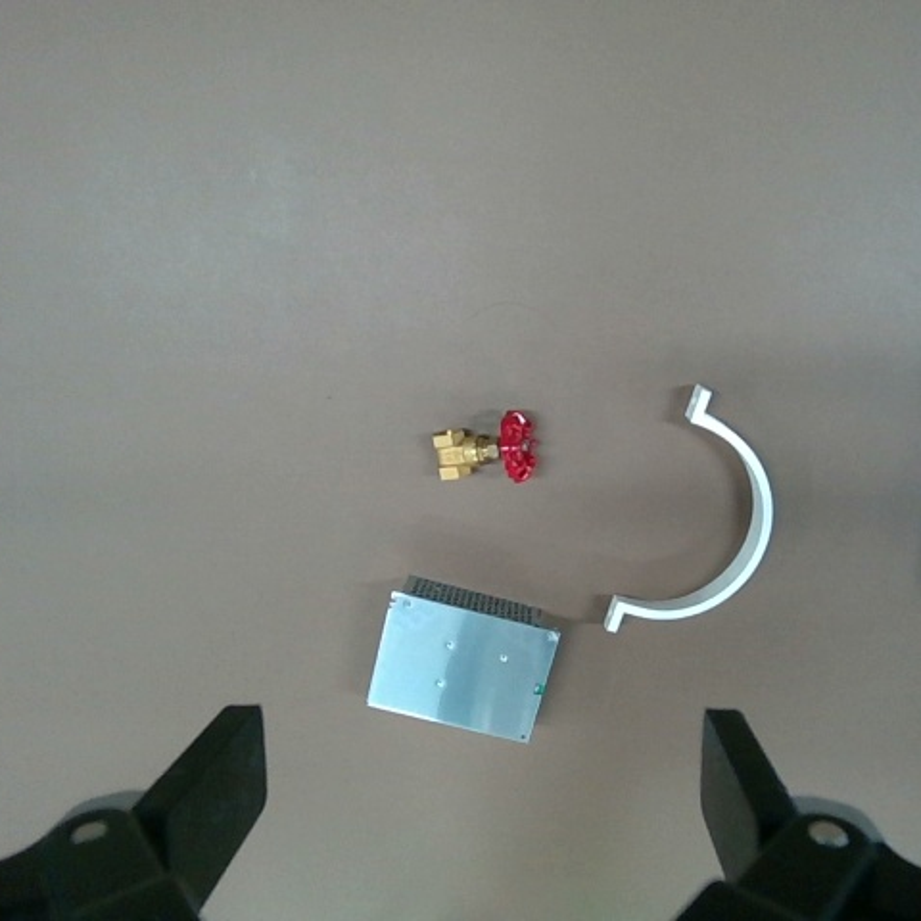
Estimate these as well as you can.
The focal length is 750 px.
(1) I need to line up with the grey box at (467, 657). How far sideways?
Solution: 3.8 cm left
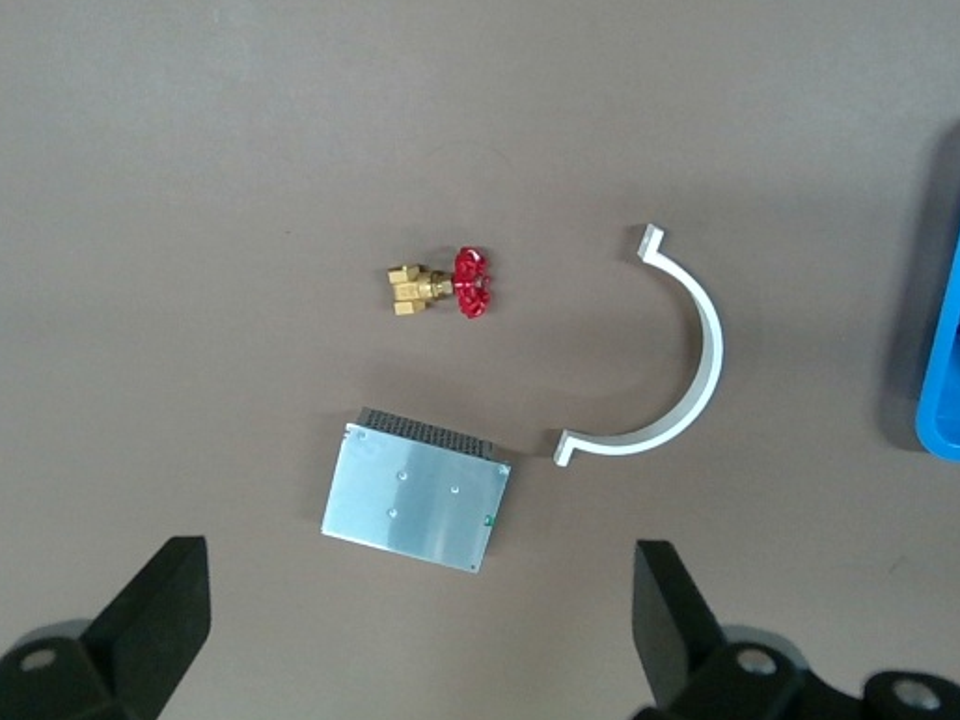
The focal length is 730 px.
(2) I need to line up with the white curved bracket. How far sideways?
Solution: 12.6 cm right
